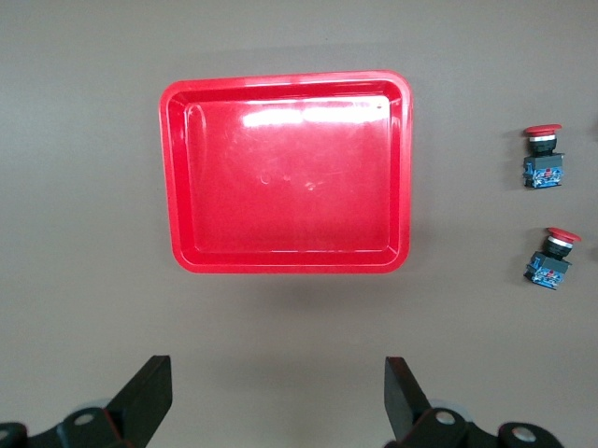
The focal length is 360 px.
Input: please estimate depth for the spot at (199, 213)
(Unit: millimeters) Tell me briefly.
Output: About 537 millimeters from the camera.
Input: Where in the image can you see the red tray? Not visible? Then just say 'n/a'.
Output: (285, 174)
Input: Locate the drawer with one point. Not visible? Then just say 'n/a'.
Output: n/a
